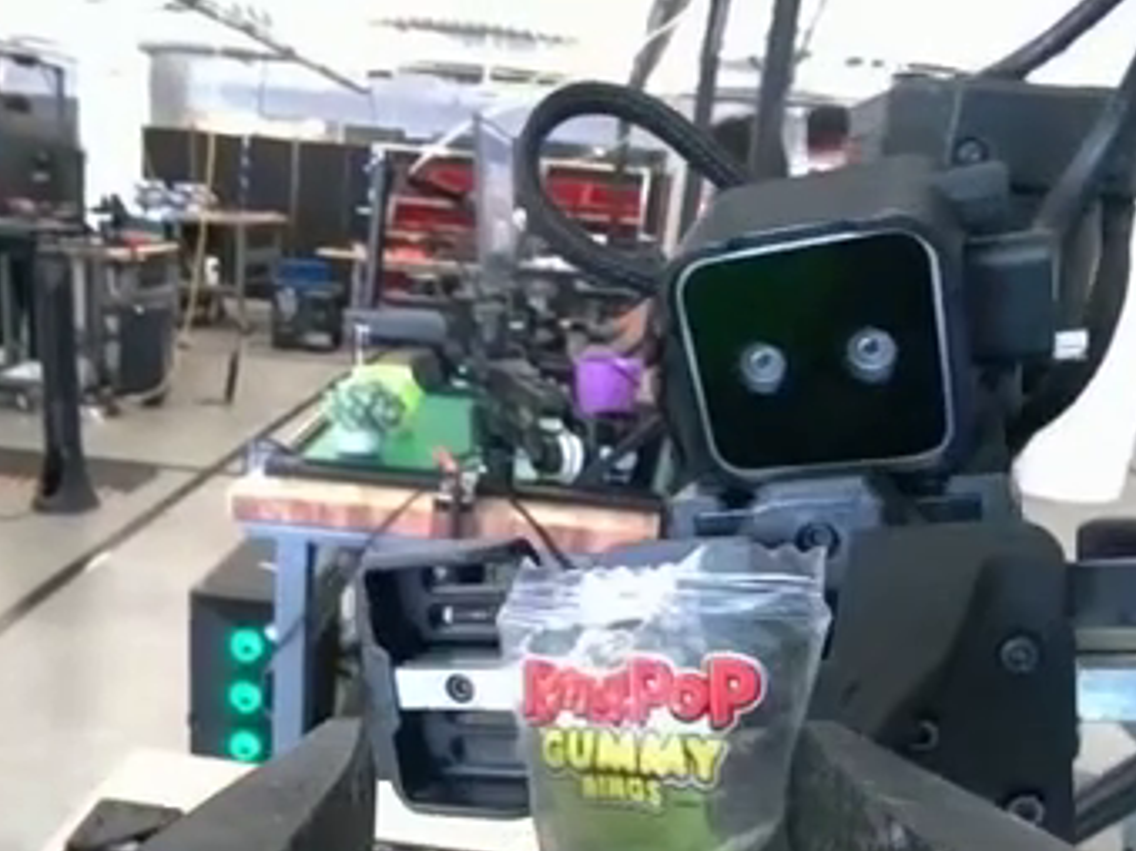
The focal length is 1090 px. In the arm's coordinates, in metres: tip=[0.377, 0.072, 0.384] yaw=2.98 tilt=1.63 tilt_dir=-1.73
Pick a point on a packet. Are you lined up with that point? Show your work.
Packet: pixel (655, 829)
Spot straight below the gripper: (593, 777)
Error right in the image ≈ 0.006 m
Error up in the image ≈ -0.001 m
Image right, in the arm's axes = (cos(yaw), sin(yaw)) = (cos(2.98), sin(2.98)) = (-0.987, 0.161)
Image up, in the arm's axes = (-sin(yaw), cos(yaw)) = (-0.161, -0.987)
Move = error right * image right + error up * image up = 0.006 * (-0.987, 0.161) + (-0.001) * (-0.161, -0.987) = (-0.006, 0.002) m
Goal = tip + move = (0.377, 0.072) + (-0.006, 0.002) = (0.371, 0.074) m
Distance to move = sqrt((-0.006)^2 + 0.002^2) = 0.006 m
Lined up (within 0.02 m)? 0.006 < 0.02, so yes
